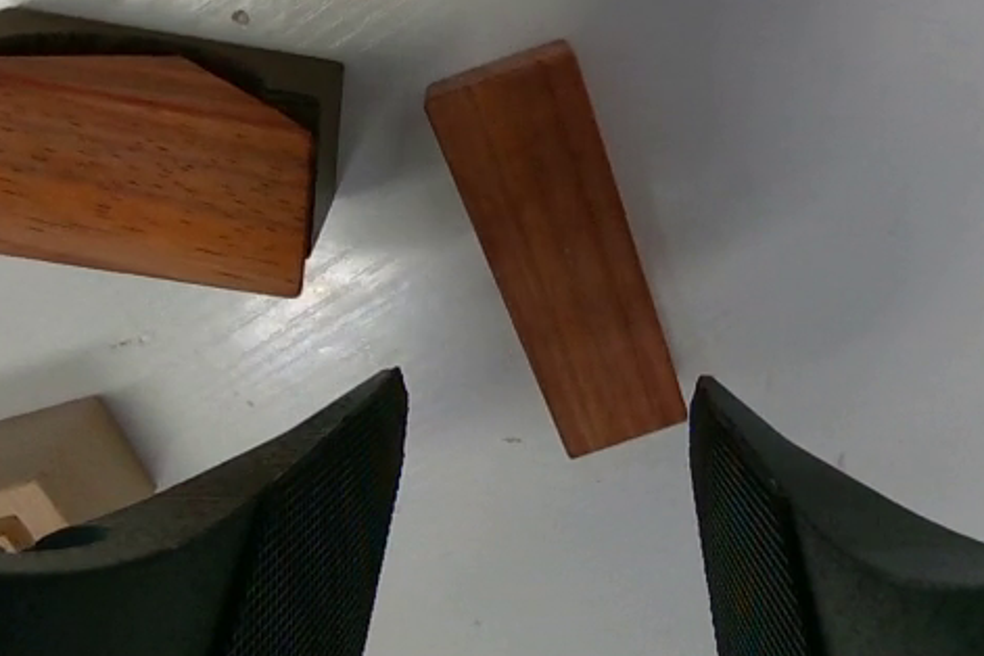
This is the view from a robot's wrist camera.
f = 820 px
If the long reddish-brown block at (554, 245) got shoved toward the tan cube at (26, 473), would it move to the right from the camera's view?
Answer: no
Suppose a pointer is wrongly resting on the long reddish-brown block at (554, 245) instead of the tan cube at (26, 473). To fix it, should it slide right or left in the picture?
Answer: left
